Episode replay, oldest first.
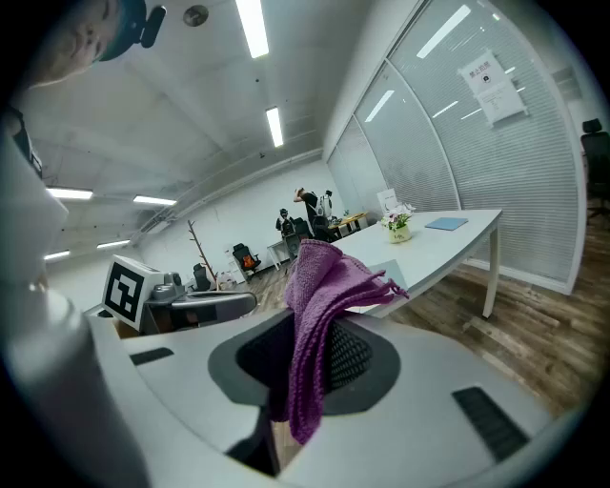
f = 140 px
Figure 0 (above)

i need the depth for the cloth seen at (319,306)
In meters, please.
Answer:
Around 0.09 meters.
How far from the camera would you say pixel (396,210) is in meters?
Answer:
Around 0.68 meters.
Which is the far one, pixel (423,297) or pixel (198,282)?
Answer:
Pixel (198,282).
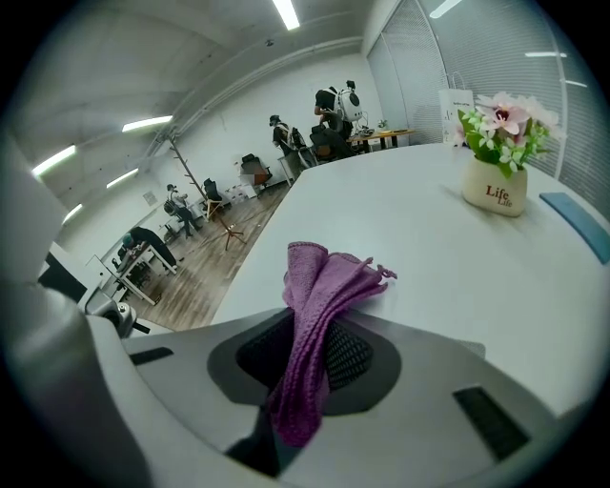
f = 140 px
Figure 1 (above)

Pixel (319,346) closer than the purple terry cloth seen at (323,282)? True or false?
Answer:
True.
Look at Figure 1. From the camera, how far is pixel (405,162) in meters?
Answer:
Around 0.41 meters.
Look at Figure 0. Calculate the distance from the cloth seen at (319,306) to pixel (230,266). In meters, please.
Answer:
Around 4.92 meters.
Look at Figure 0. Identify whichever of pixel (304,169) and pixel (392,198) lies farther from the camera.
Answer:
Pixel (304,169).
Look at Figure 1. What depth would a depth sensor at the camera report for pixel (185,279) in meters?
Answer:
Around 2.03 meters.
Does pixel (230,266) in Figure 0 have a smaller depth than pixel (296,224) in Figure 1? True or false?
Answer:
False.
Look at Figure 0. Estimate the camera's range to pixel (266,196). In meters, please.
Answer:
Around 4.40 meters.
